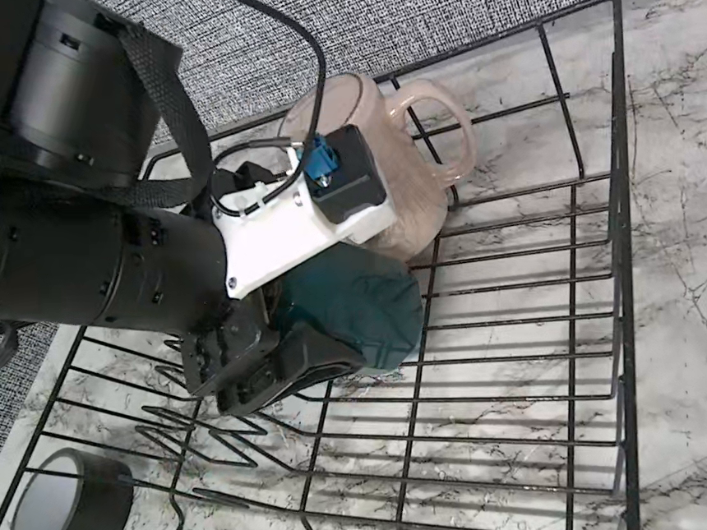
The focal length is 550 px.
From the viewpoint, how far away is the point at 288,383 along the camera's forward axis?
28.5 cm

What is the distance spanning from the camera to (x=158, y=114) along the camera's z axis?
223mm

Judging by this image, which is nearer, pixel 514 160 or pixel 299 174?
pixel 299 174

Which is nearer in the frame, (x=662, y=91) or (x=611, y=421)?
(x=611, y=421)

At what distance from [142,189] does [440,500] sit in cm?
26.0

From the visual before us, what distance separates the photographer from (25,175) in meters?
0.212

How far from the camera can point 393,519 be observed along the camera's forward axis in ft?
1.234

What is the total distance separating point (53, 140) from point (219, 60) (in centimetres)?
56.7

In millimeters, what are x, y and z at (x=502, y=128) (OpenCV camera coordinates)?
(138, -115, 489)

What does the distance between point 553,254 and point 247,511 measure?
1.021ft

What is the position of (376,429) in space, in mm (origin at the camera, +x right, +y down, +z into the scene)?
(21, 118, 421)

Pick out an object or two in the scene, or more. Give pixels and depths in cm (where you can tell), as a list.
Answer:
- pale pink mug [421,211]: 41.5 cm
- dark teal mug [351,311]: 32.5 cm
- dark round ring [71,500]

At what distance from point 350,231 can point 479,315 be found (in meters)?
0.188

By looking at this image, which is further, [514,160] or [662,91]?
[514,160]

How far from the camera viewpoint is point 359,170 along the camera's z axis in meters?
0.249

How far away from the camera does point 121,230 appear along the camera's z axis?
9.46 inches

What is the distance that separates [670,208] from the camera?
0.359 m

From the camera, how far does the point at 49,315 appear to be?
228 millimetres
